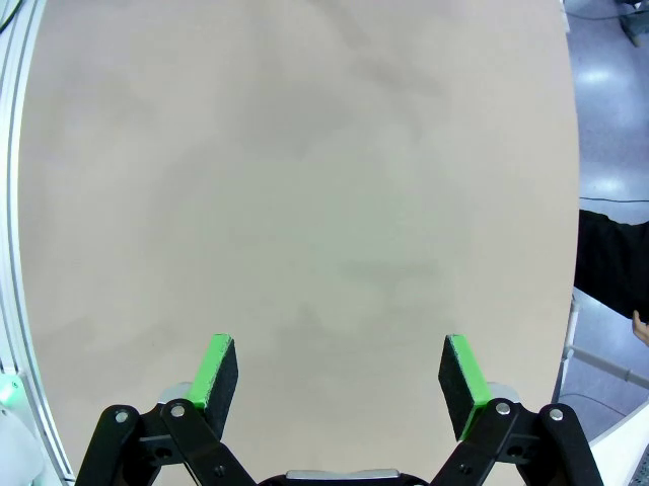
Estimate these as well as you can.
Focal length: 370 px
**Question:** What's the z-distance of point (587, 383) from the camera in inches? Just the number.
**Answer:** 69.4

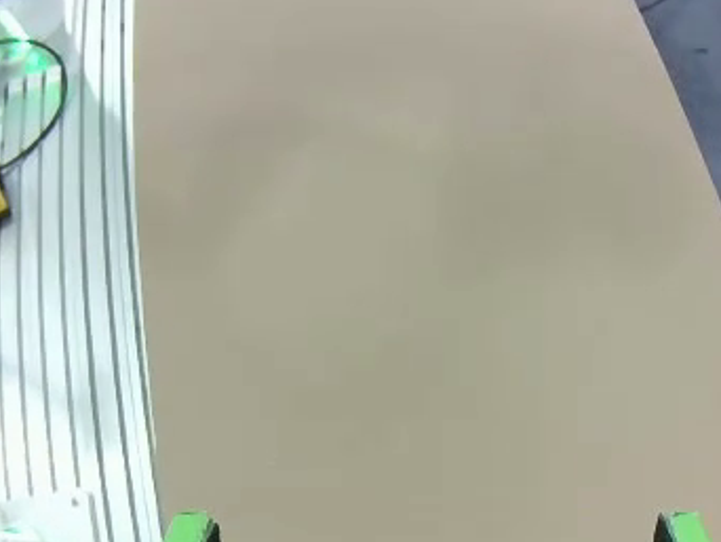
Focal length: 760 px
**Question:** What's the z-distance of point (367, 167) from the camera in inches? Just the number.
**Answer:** 30.2

